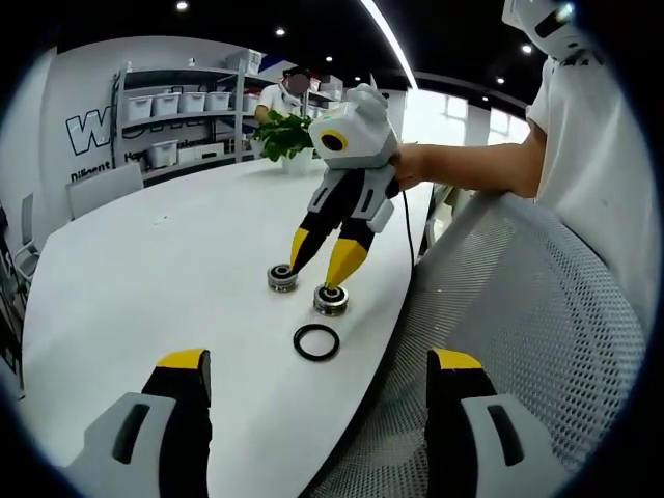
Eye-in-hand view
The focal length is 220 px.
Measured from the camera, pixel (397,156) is 22.8 centimetres away.
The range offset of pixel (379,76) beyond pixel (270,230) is 352.6 centimetres.
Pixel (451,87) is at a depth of 339.9 centimetres.
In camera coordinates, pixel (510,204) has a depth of 20.6 centimetres.
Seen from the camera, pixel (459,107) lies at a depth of 366.3 centimetres.
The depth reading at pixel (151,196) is 66.9 centimetres.
